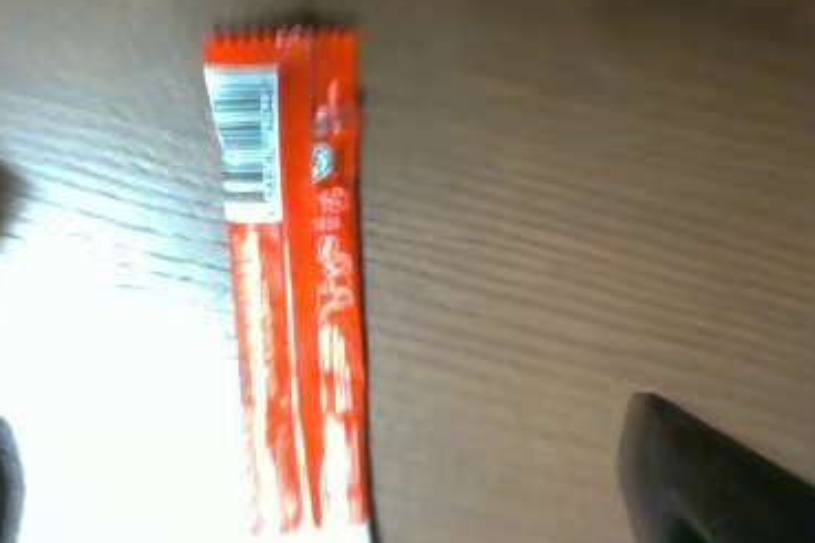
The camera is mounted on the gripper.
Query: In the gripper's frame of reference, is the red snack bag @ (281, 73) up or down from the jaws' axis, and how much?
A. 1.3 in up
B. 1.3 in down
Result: A
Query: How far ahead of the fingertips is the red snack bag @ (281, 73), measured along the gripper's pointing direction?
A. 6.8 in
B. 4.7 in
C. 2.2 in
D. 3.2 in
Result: D
